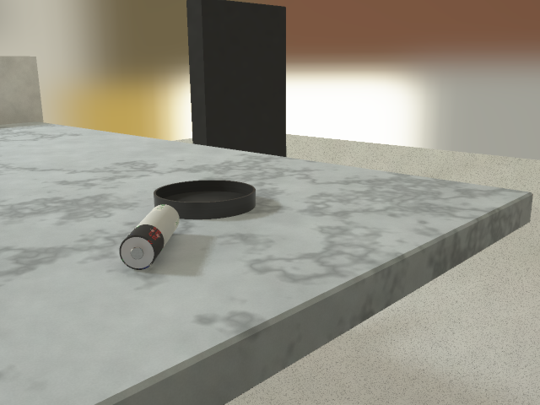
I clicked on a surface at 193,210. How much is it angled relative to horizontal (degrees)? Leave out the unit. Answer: 90
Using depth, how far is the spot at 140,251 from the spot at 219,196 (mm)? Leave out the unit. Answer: 170
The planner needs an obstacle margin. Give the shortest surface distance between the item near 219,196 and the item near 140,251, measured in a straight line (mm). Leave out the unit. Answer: 35
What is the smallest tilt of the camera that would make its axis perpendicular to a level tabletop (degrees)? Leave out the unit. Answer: 76
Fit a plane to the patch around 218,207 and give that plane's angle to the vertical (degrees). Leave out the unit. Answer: 0
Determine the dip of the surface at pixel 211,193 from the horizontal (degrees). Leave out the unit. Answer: 2
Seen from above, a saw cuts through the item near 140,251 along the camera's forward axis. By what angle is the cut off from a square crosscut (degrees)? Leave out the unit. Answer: 88
